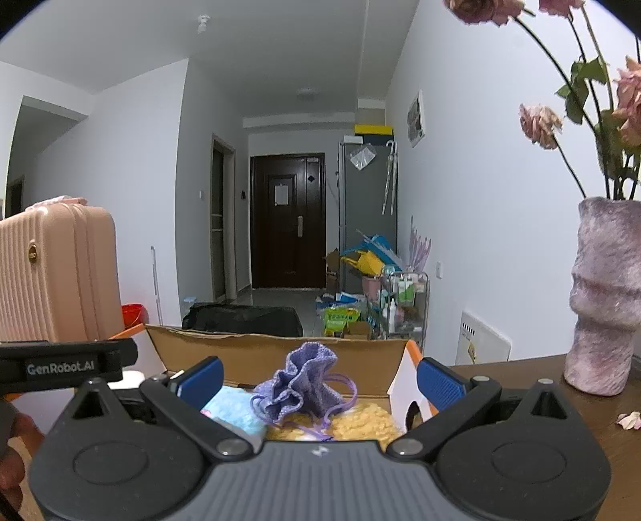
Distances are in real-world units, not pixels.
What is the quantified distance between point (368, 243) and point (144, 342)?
2219mm

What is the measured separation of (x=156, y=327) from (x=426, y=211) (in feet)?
5.861

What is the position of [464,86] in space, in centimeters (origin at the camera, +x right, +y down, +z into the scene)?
(63.2, -89.9, 98.3)

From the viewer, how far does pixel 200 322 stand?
1.111 meters

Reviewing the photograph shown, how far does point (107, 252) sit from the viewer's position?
1.137 ft

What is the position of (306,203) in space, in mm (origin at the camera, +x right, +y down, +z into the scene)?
(-224, -1304, 4411)

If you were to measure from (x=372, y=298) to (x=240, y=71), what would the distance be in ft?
8.943

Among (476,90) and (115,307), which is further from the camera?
(476,90)

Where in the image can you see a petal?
[629,421]

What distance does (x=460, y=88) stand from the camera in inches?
40.13

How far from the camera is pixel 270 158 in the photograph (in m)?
4.276

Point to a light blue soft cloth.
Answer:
(232, 407)

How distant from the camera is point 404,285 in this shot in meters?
1.659

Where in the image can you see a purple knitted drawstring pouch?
(305,385)

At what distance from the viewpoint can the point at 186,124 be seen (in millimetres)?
2288

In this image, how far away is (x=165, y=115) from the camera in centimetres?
213.7

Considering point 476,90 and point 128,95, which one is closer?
point 476,90

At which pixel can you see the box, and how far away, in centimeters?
(273, 343), 31.2 centimeters

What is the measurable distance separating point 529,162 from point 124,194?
9.859ft

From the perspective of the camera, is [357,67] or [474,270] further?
[357,67]

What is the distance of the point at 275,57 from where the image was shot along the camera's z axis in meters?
2.267
